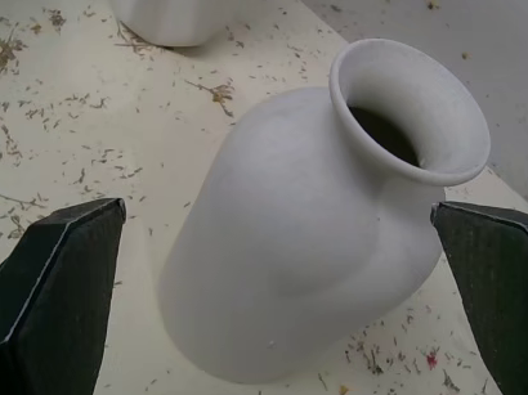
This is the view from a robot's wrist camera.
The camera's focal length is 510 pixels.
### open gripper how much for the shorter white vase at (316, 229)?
approximately 2.7 in

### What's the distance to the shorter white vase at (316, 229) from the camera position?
approximately 5.0 in

